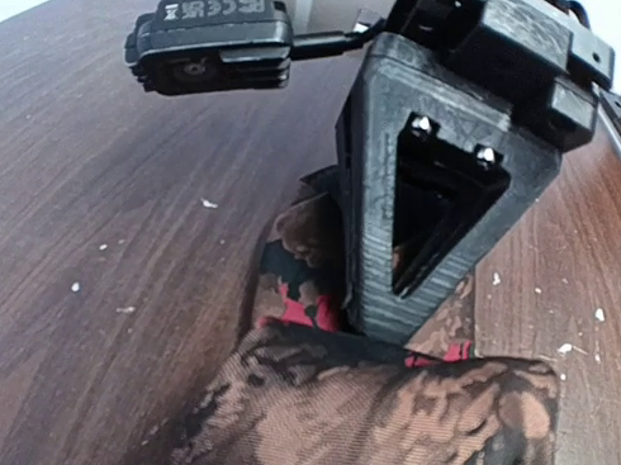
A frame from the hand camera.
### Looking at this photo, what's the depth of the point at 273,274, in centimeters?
roughly 14.2 cm

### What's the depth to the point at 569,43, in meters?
roughly 0.092 m

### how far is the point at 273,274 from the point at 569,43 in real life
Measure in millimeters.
roughly 115 mm

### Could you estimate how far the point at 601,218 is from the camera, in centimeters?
roughly 21.0 cm

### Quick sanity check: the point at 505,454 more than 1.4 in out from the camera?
yep

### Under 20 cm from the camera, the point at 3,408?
yep

